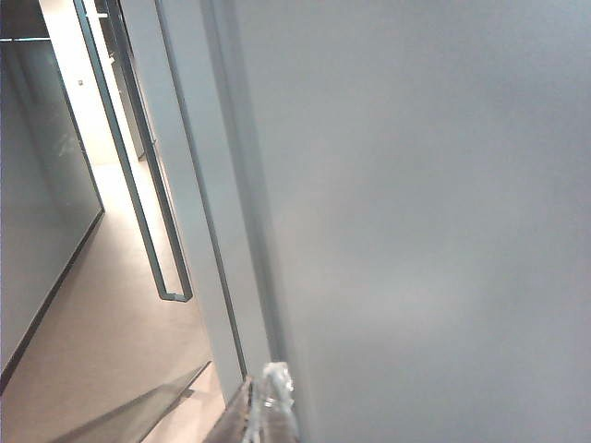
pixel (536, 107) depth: 8 inches
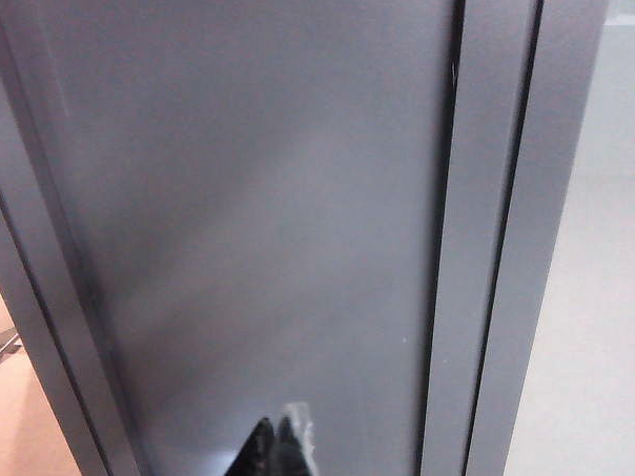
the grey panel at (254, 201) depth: 10 inches
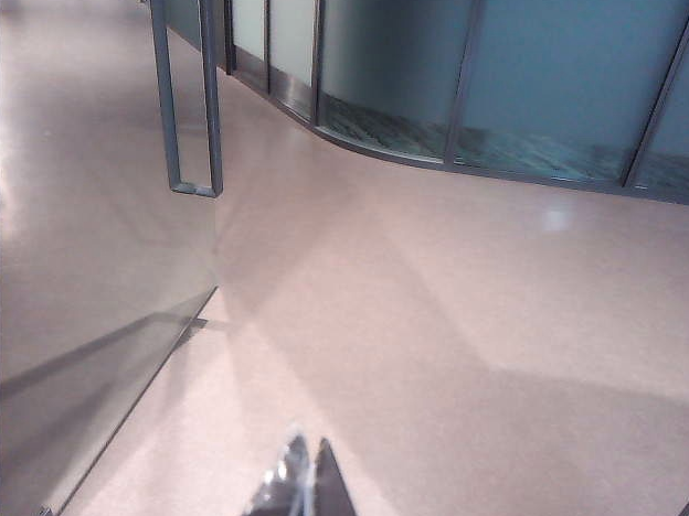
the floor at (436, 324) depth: 63 inches
